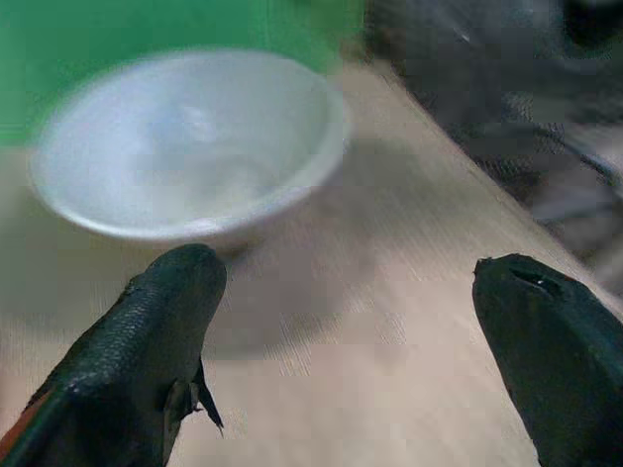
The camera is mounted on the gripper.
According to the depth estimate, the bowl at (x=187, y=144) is twenty-seven centimetres from the camera.
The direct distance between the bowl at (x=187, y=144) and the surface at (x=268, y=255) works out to ten centimetres.
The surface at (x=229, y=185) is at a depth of twenty-six centimetres.
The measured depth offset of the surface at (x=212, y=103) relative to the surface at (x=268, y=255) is four centimetres.
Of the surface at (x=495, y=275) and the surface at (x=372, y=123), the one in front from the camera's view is the surface at (x=495, y=275).
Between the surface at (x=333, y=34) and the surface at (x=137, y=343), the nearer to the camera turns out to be the surface at (x=137, y=343).
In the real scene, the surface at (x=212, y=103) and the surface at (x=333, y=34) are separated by thirteen centimetres, point to point.
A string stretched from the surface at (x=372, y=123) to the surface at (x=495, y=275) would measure twenty-three centimetres.
